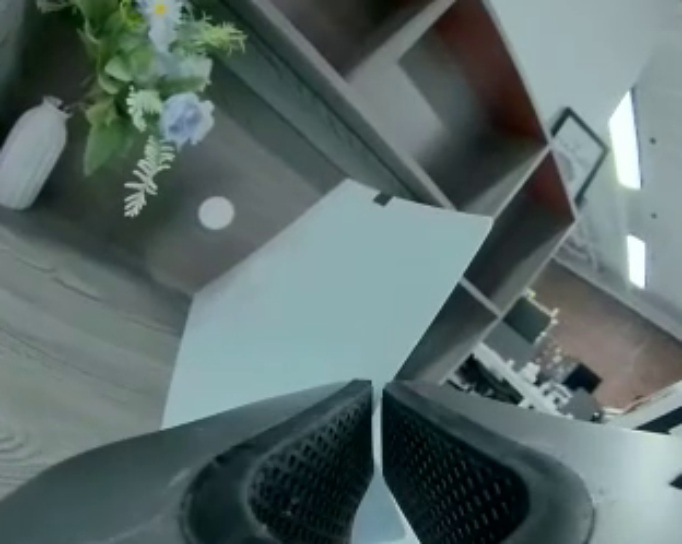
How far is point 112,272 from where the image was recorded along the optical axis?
14.75 inches

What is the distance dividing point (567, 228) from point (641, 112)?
92.72 inches

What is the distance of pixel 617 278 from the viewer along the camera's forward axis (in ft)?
13.883

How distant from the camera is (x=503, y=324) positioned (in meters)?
2.675

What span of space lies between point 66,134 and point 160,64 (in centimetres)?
19.0

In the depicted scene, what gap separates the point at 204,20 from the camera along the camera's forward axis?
21.1 centimetres

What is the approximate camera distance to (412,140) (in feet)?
1.683

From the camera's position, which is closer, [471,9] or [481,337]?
[471,9]

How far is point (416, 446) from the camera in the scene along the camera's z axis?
93 millimetres

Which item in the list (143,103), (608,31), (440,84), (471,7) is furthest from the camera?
(608,31)

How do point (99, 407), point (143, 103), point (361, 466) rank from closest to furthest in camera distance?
point (361, 466) → point (143, 103) → point (99, 407)

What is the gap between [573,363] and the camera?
2.380 meters

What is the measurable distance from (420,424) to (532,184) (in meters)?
0.714

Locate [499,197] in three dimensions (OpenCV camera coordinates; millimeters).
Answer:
(261, -118, 496)

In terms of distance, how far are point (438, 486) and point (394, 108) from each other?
500 millimetres

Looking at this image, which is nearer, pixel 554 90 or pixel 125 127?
pixel 125 127

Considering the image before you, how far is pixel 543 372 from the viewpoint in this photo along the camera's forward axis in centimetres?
239.7

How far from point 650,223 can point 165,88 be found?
432.8 centimetres

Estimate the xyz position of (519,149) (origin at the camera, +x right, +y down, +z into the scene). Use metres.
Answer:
(0.311, -0.209, 0.500)

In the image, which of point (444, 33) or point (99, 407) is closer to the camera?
point (99, 407)

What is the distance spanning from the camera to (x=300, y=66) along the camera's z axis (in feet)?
1.040

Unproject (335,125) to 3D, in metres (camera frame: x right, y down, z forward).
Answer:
(-0.010, -0.205, 0.433)

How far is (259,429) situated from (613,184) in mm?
3976
